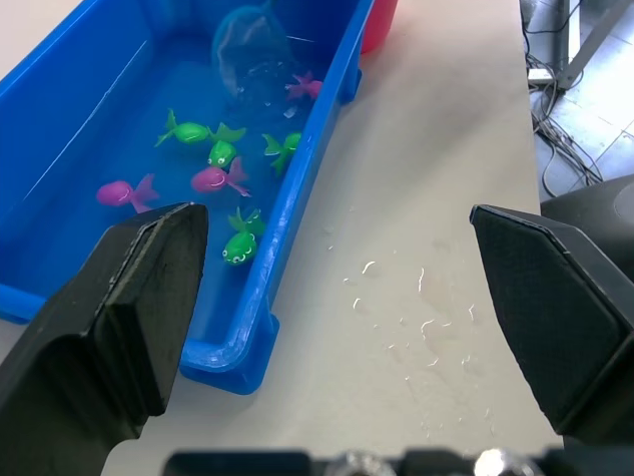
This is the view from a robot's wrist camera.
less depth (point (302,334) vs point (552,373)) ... Point (552,373).
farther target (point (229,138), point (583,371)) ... Point (229,138).
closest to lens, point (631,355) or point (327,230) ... Point (631,355).
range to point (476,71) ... 14.3 inches.
